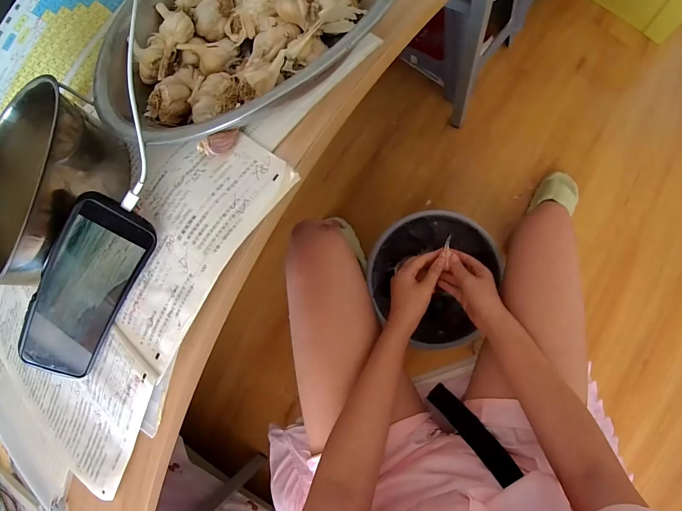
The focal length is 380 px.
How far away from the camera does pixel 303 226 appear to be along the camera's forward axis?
0.547 m

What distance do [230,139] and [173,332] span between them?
157mm

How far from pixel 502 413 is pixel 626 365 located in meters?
0.714

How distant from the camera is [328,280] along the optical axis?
49.6 cm

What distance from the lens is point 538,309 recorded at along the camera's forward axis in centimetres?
45.7

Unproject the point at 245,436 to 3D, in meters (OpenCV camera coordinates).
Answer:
(-0.310, 0.516, 1.026)

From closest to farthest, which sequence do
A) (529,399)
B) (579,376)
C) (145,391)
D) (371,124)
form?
(145,391) < (529,399) < (579,376) < (371,124)

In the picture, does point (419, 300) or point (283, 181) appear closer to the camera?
point (283, 181)

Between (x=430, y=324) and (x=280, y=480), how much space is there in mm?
424

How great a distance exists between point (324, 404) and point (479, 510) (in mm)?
258

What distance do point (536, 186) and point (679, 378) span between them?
29.30 inches

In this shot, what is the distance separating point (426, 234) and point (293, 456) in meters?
0.483

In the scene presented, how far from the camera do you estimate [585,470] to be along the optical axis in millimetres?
275

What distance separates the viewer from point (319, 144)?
0.306 meters

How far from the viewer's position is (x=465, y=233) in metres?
0.717

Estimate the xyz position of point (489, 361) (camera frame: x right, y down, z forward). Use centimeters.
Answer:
(20.0, 14.3, 47.7)

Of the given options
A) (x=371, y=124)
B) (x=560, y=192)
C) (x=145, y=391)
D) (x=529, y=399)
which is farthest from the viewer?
(x=371, y=124)

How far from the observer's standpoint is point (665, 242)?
0.833 metres

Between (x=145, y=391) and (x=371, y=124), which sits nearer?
(x=145, y=391)

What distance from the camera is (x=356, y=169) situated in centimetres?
107.2

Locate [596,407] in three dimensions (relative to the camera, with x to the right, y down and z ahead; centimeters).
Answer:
(43.6, 26.0, 51.6)

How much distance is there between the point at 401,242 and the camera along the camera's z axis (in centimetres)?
78.9
